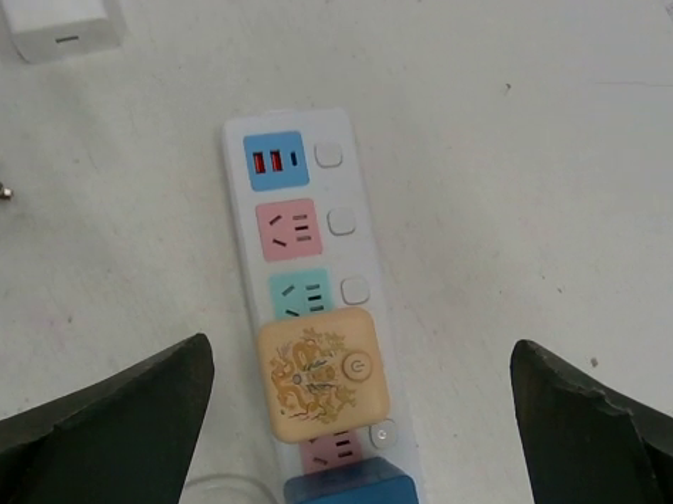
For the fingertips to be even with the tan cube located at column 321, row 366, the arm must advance 5.4 cm.
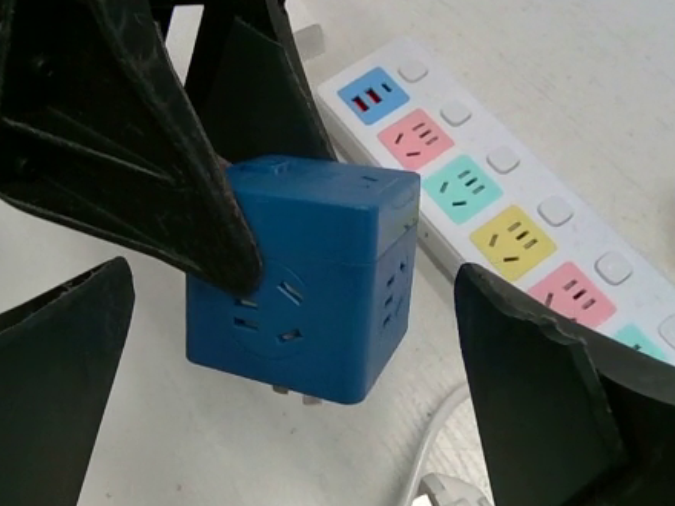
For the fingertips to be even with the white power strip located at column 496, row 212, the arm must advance 12.7 cm.
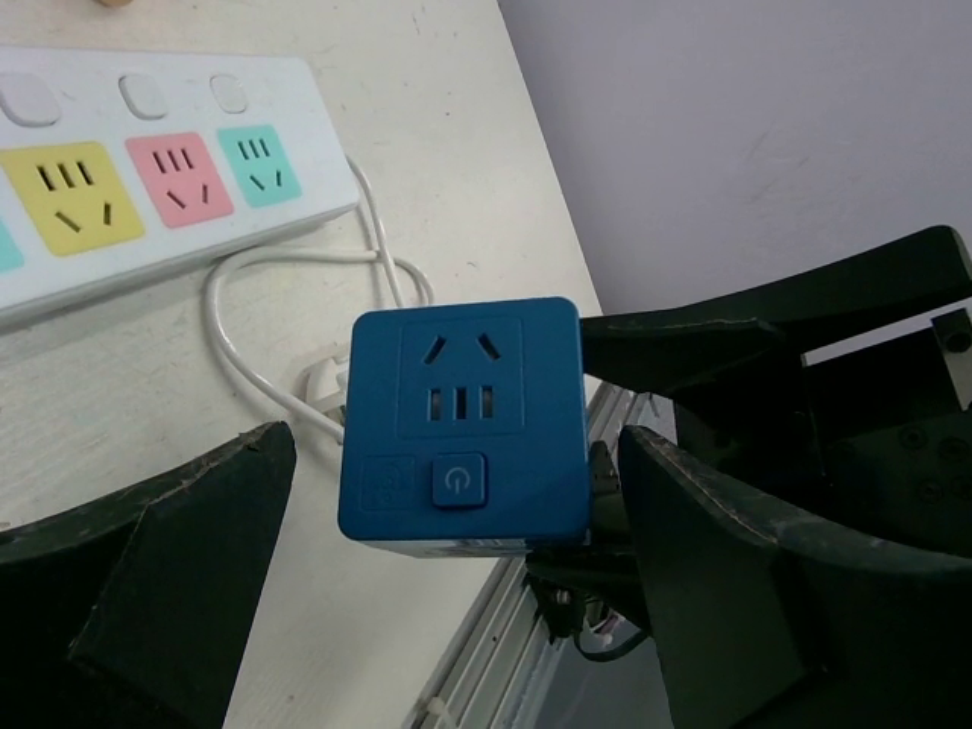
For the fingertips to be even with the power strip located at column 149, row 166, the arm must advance 11.2 cm.
